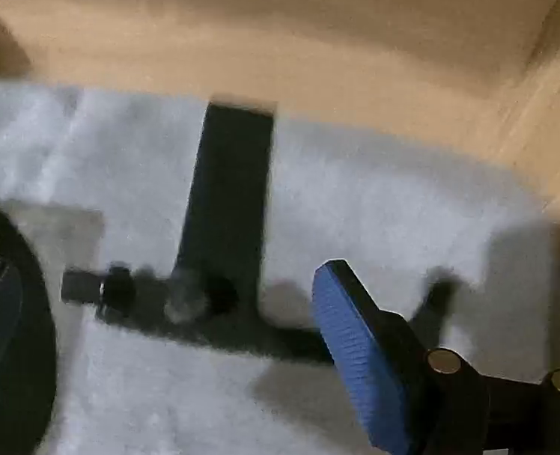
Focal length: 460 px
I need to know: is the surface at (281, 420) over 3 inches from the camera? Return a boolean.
True
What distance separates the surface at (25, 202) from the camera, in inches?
It's 8.1 inches away.
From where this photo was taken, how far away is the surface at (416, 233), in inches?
It's 9.5 inches away.
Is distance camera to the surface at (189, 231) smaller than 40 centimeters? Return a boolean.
True
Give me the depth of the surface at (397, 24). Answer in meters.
0.255 meters from the camera.
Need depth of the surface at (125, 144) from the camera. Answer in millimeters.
237 millimeters from the camera.
